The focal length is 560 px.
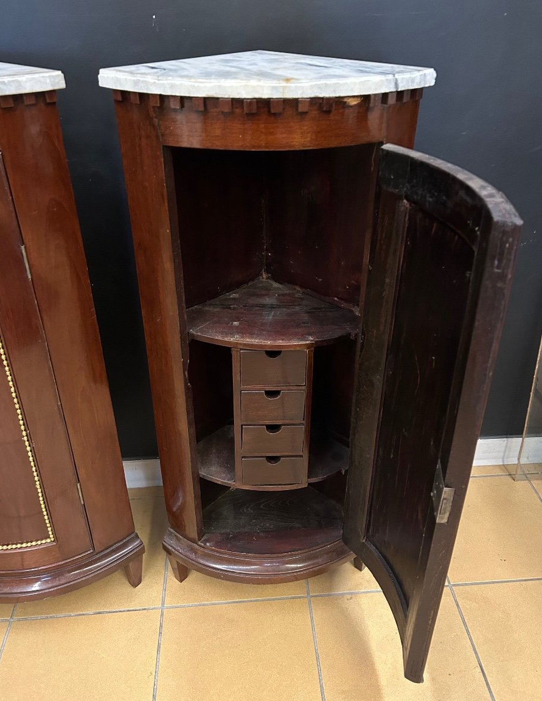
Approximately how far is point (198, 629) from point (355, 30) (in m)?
1.45

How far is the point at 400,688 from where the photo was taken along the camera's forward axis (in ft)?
4.15

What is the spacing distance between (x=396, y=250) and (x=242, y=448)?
598mm

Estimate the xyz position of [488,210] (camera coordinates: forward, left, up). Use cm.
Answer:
(65, -25, 16)

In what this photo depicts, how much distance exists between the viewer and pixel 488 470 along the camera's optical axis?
1.89 meters

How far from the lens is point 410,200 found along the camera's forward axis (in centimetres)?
87

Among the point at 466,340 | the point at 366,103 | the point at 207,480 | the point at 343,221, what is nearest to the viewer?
the point at 466,340

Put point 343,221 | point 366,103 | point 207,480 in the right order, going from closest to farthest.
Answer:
point 366,103 → point 343,221 → point 207,480

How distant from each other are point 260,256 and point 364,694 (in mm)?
1028

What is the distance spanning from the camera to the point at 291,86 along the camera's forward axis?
0.84 m

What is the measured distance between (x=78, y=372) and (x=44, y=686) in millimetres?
726

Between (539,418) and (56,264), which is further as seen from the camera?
(539,418)

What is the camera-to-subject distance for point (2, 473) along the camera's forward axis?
119cm

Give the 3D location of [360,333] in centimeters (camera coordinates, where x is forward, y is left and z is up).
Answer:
(108, -17, 3)

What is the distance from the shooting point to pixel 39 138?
935 mm

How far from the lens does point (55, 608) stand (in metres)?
1.45

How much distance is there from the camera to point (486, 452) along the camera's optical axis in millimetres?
1880

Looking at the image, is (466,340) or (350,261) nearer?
(466,340)

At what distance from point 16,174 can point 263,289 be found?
61 centimetres

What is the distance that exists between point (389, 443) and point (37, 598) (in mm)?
893

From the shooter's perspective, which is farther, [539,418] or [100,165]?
[539,418]

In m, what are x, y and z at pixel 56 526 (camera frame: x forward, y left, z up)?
(1.29, 0.49, -0.40)

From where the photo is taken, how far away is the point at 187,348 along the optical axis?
1150mm
